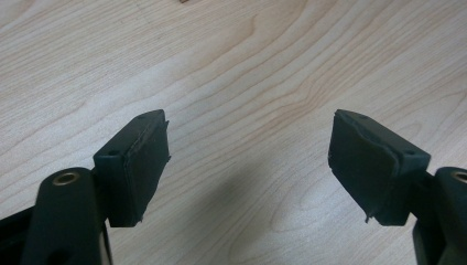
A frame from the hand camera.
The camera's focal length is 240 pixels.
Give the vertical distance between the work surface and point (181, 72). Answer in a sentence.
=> It's 0 millimeters up.
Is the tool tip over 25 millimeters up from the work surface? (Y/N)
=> Y
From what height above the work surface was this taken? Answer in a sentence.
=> The camera is at 148 millimeters.
